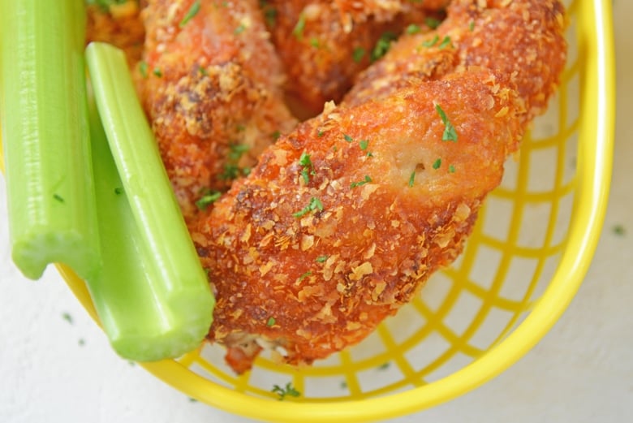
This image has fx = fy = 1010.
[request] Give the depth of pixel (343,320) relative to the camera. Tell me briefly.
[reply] 26.1 cm, roughly.
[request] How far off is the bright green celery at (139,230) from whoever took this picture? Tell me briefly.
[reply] 24.9 cm from the camera.
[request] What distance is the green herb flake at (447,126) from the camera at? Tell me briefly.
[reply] Around 24.4 cm.
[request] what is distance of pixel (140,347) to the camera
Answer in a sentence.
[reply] Its depth is about 24.2 cm.
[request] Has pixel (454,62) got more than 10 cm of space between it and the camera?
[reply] Yes
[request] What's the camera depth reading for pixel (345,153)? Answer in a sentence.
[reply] It's about 24.7 cm away.
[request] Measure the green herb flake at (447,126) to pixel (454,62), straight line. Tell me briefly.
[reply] Just about 3.6 cm.
